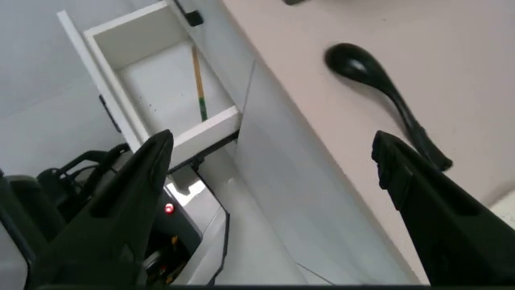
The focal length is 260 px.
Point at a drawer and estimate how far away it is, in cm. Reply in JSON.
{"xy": [134, 52], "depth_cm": 66.3}
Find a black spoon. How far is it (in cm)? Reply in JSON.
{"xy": [349, 60], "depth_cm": 25.6}
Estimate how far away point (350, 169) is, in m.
0.25
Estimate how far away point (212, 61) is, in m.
0.49
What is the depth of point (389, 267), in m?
0.29
